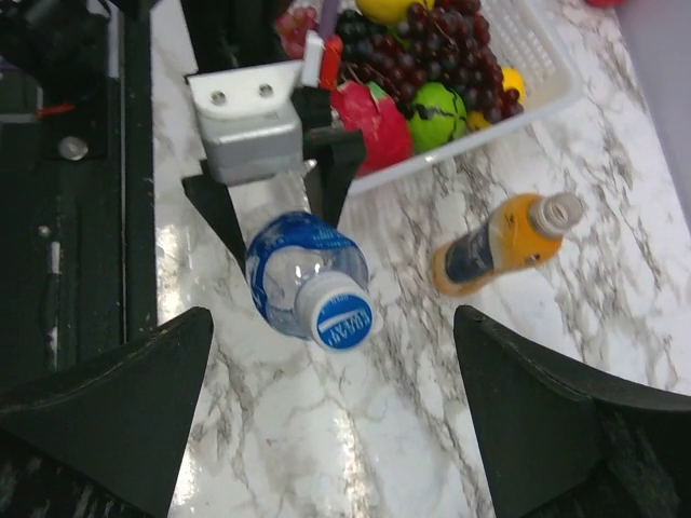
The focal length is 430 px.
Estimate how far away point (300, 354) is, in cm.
46.9
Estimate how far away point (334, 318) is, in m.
0.174
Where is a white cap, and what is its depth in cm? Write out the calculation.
Location: (335, 308)
Edges: (310, 280), (361, 342)
Size in pixels = √((361 - 310)² + (342 - 280)²) = 80 px
Actual size ≈ 3.4 cm
Depth = focal length · actual size / size in pixels = 430 · 3.4 / 80 = 18.3 cm
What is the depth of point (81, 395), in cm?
7.8
